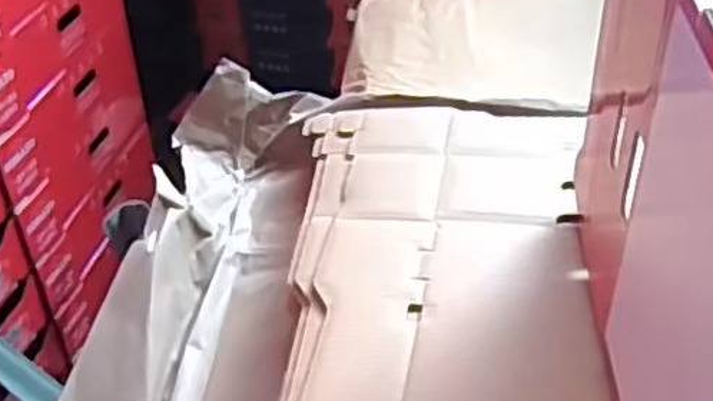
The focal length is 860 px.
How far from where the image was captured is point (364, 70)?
45.43 inches

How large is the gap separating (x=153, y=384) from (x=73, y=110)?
58.9 cm

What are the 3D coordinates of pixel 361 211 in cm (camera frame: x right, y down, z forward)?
(0.4, 1.1, 81.0)

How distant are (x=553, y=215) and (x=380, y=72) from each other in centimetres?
43.3

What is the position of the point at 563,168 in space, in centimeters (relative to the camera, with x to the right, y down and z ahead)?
(19.5, -2.9, 82.8)

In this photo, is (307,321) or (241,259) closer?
(307,321)

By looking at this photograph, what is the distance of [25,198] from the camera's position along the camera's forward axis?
1.136 m

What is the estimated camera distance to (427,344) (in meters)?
0.671

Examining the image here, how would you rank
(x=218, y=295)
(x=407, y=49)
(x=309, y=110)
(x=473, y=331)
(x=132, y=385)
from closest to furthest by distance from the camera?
1. (x=473, y=331)
2. (x=132, y=385)
3. (x=218, y=295)
4. (x=309, y=110)
5. (x=407, y=49)

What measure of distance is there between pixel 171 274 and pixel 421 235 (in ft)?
0.801

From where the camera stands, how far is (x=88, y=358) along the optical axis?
76.7cm

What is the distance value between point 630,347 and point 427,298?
18.5 centimetres

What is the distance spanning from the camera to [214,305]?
845 mm

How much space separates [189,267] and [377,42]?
0.494m

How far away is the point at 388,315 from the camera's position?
0.696 metres

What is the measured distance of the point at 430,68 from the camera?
3.732 feet

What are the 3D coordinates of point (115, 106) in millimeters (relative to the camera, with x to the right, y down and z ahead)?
(-380, -146, 1359)

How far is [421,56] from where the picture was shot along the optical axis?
3.792 ft

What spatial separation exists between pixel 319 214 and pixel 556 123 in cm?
26.1

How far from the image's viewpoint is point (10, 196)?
1100 mm

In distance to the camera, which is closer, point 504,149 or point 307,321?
point 307,321

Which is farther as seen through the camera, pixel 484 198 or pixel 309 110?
pixel 309 110

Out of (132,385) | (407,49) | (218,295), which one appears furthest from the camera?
(407,49)
